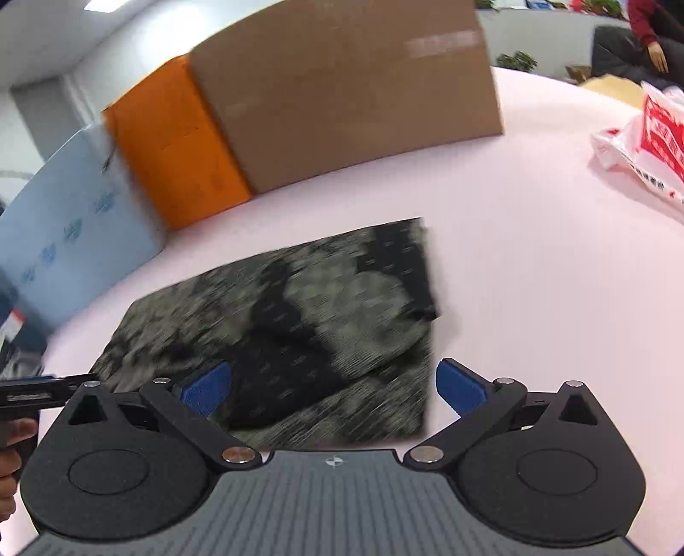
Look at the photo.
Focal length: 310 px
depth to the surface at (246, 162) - 45 centimeters
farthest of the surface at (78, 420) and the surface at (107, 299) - The surface at (107, 299)
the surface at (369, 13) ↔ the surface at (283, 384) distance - 41 centimeters
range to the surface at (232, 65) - 34 centimeters
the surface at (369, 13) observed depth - 28 centimeters
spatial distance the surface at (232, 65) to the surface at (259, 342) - 37 centimeters
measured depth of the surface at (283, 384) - 19 centimeters
